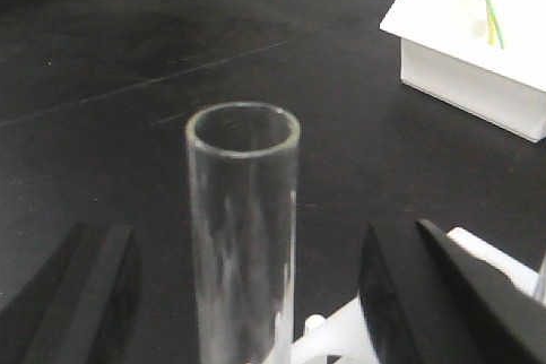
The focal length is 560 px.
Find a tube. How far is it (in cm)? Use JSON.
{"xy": [241, 187], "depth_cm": 10.8}
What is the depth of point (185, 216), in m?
0.368
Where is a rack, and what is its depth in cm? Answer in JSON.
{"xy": [343, 339], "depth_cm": 15.7}
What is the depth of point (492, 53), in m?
0.414
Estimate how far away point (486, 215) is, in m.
0.376
